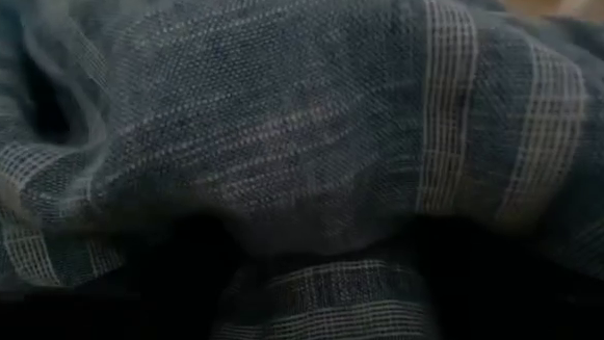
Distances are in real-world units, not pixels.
Measure pixel (455, 135) to pixel (448, 67), straight line.
=> 0.016 m
Is the separation between pixel (455, 135) and the camera under 0.2 m?
a: No
b: Yes
=> b: Yes
Work out how far pixel (236, 207) is from pixel (416, 267).
a: 0.050 m
b: 0.079 m
=> a: 0.050 m
From the camera, how far is pixel (369, 271)?
a: 0.085 m
b: 0.153 m
=> a: 0.085 m
Could you work out the distance between pixel (281, 246) and pixel (537, 230)?
a: 0.041 m
b: 0.066 m
=> b: 0.066 m
What's the distance from my viewpoint to pixel (416, 267)?
a: 0.089 m
b: 0.050 m
c: 0.028 m
d: 0.016 m
=> a: 0.089 m
Work out how far pixel (448, 67) is from the camera's viewpoint.
a: 0.041 m
b: 0.074 m
=> b: 0.074 m
